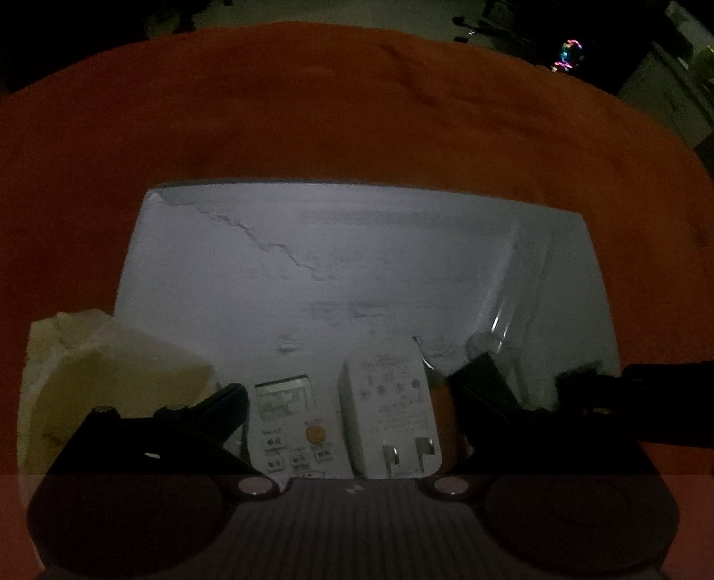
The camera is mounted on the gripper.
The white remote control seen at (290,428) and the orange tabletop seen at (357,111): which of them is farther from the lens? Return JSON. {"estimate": "orange tabletop"}
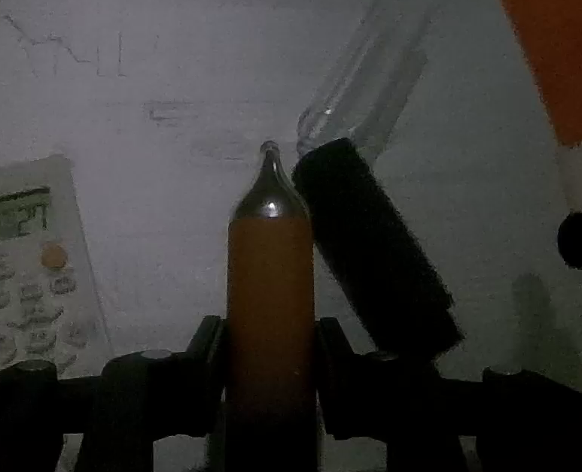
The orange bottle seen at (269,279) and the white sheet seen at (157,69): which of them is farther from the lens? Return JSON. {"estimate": "white sheet"}
